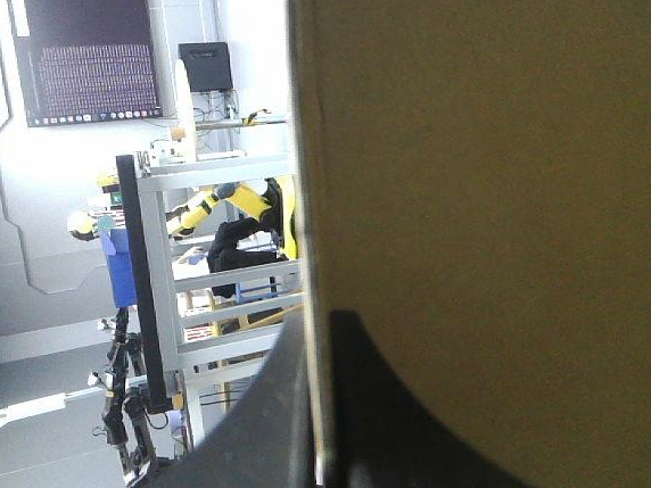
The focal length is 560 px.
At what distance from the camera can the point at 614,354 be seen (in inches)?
6.63

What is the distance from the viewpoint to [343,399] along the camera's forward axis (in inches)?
3.36

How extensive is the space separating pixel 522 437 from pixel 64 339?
4863 millimetres

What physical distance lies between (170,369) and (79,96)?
11.624ft

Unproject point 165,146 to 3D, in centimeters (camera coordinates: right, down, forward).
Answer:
(-100.5, -61.7, 349.9)

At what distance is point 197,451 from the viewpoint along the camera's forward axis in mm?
72

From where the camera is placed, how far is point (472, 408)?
16.5cm

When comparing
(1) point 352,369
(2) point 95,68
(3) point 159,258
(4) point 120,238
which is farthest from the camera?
(2) point 95,68

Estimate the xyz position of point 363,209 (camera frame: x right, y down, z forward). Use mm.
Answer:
(10, -9, 153)

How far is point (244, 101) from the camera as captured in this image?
4289 mm

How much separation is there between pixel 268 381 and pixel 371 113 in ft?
0.279

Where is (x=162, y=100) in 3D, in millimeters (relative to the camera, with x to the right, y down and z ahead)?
(-1279, -1126, 4342)

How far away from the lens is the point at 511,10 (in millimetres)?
151

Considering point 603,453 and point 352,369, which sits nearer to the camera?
point 352,369

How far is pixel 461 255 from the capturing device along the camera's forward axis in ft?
0.520

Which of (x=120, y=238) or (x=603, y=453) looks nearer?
(x=603, y=453)

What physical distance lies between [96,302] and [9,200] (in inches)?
39.47

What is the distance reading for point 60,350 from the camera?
450.6 centimetres

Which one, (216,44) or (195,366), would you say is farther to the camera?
(216,44)

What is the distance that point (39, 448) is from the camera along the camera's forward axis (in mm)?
3555

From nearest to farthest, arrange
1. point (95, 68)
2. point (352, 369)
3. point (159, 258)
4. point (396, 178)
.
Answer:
point (352, 369) < point (396, 178) < point (159, 258) < point (95, 68)

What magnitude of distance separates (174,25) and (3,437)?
3098 millimetres

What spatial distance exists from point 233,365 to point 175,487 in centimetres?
126.2
